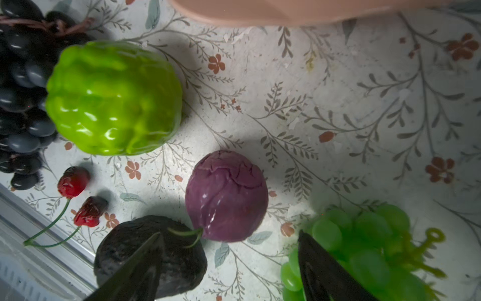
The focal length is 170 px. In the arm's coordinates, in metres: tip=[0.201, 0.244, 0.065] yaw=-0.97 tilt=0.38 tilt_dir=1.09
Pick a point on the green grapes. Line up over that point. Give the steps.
Green grapes: pixel (365, 247)
Going straight down, the gripper lands at: (232, 233)
Offset right in the image ≈ 0.080 m
Offset up in the image ≈ -0.009 m
Image right, in the arm's axes = (cos(yaw), sin(yaw)) = (cos(-0.97), sin(-0.97)) = (0.565, -0.825)
Image up, in the arm's axes = (-sin(yaw), cos(yaw)) = (0.825, 0.565)
Move = offset right × image right + offset up × image up = 0.080 × (0.565, -0.825) + (-0.009) × (0.825, 0.565) = (0.038, -0.071) m
New position = tip + move = (0.201, 0.244) + (0.038, -0.071) = (0.239, 0.173) m
Distance to move = √(0.038² + (-0.071)²) = 0.081 m
Lined up to begin with (within 0.02 m)? 0.081 ≥ 0.02, so no
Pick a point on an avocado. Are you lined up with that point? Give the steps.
Avocado: pixel (182, 260)
Going straight down, the gripper lands at: (232, 233)
Offset right in the image ≈ -0.041 m
Offset up in the image ≈ -0.034 m
Image right, in the arm's axes = (cos(yaw), sin(yaw)) = (cos(-0.97), sin(-0.97)) = (0.565, -0.825)
Image up, in the arm's axes = (-sin(yaw), cos(yaw)) = (0.825, 0.565)
Move = offset right × image right + offset up × image up = -0.041 × (0.565, -0.825) + (-0.034) × (0.825, 0.565) = (-0.051, 0.015) m
New position = tip + move = (0.201, 0.244) + (-0.051, 0.015) = (0.150, 0.259) m
Distance to move = √((-0.051)² + 0.015²) = 0.053 m
Lined up (within 0.02 m)? 0.053 ≥ 0.02, so no
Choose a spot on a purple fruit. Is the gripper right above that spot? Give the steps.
Purple fruit: pixel (226, 195)
Going straight down, the gripper lands at: (232, 233)
Offset right in the image ≈ -0.004 m
Offset up in the image ≈ 0.023 m
Image right, in the arm's axes = (cos(yaw), sin(yaw)) = (cos(-0.97), sin(-0.97)) = (0.565, -0.825)
Image up, in the arm's axes = (-sin(yaw), cos(yaw)) = (0.825, 0.565)
Move = offset right × image right + offset up × image up = -0.004 × (0.565, -0.825) + 0.023 × (0.825, 0.565) = (0.017, 0.016) m
New position = tip + move = (0.201, 0.244) + (0.017, 0.016) = (0.218, 0.260) m
Distance to move = √(0.017² + 0.016²) = 0.023 m
Lined up (within 0.02 m)? 0.023 ≥ 0.02, so no
